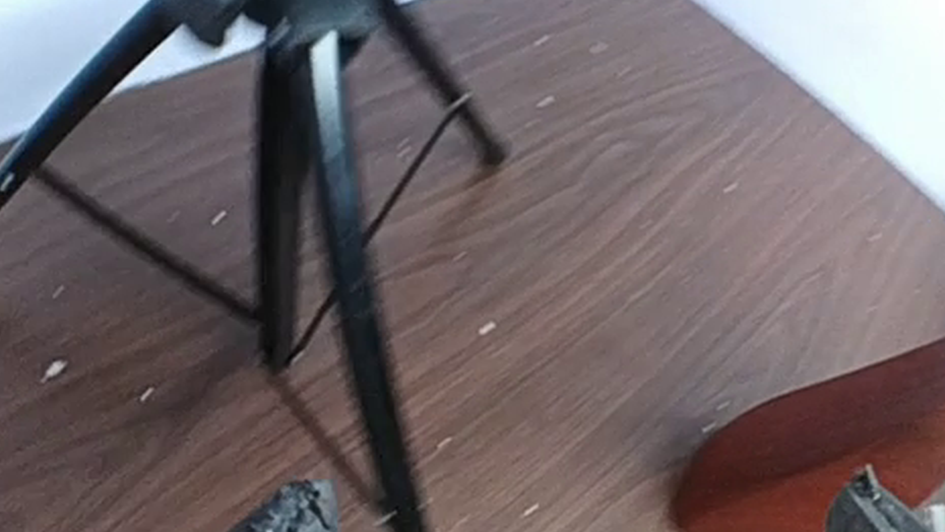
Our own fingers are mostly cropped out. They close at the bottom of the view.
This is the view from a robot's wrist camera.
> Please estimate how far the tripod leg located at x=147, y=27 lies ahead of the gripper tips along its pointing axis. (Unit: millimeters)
I'd say 111 mm.
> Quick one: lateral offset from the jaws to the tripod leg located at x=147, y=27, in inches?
5.1 in left.
